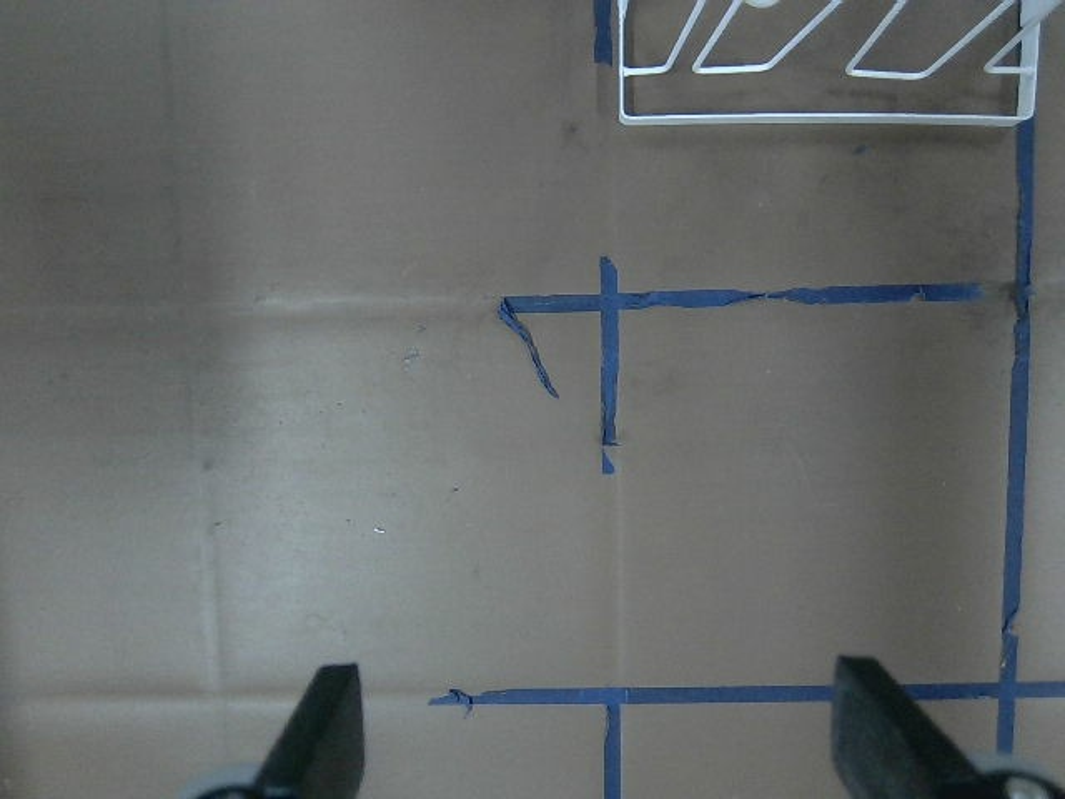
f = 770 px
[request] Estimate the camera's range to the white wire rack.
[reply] 0.432 m.
